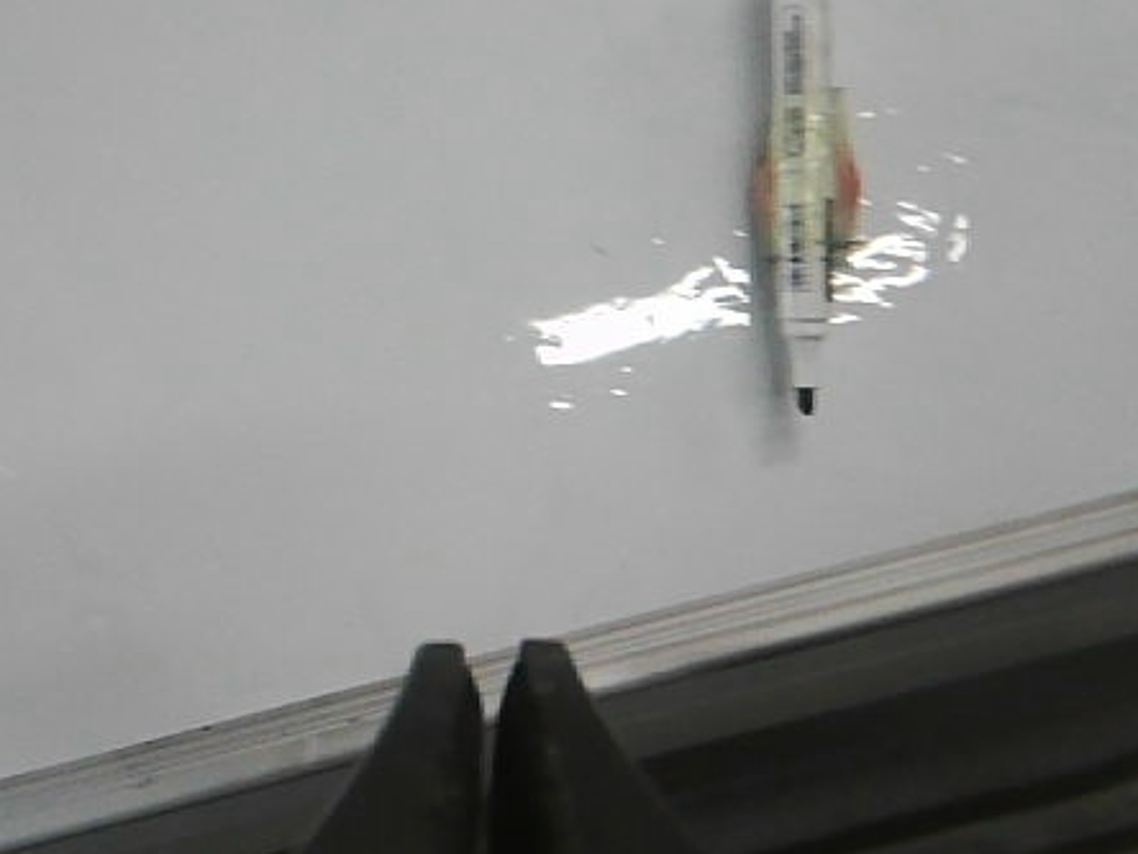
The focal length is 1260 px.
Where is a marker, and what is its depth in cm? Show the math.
Position in the image: (808, 170)
Edges: (765, 156), (849, 156)
Size in the image = 849 - 765 = 84 px
Physical size: about 2.3 cm
Distance = focal length * physical size / size in the image = 1260 * 2.3 / 84 = 34.5 cm
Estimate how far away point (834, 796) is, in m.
0.447
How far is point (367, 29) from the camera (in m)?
0.361
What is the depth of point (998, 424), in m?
0.363
